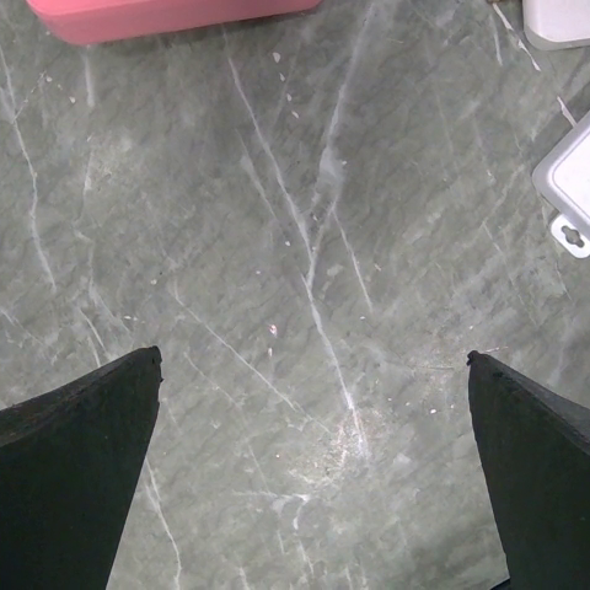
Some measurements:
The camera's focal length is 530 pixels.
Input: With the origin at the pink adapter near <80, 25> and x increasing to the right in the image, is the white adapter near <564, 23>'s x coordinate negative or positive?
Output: positive
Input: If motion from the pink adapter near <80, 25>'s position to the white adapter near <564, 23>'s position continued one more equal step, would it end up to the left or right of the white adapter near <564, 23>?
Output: right
